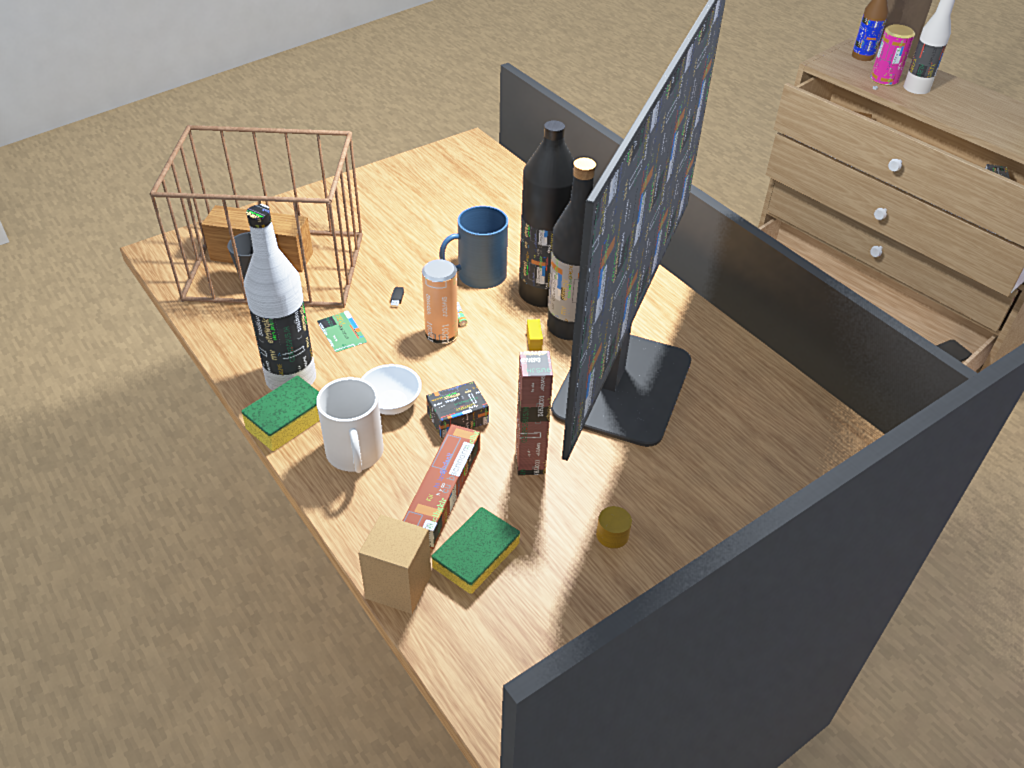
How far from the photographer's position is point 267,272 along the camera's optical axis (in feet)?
4.11

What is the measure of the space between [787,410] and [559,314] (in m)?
0.38

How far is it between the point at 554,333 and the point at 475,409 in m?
0.24

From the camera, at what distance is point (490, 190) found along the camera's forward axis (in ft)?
5.90

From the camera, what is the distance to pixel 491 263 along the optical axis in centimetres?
155.0

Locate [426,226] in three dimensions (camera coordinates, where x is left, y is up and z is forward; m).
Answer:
(0.157, 0.289, 1.710)

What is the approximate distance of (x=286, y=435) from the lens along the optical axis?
1316mm

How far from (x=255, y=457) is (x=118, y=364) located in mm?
528

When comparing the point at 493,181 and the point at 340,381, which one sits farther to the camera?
the point at 493,181

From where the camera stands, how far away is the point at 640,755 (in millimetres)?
1101

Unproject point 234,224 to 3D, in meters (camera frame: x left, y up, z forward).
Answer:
(0.468, 0.269, 1.570)

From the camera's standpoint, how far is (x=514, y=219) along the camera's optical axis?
68.20 inches

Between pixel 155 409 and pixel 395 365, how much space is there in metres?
1.21

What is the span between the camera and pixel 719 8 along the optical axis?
1.25 metres

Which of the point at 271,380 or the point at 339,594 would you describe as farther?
the point at 339,594

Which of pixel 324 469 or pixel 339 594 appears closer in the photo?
pixel 324 469

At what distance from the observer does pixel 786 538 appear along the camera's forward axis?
0.94 m
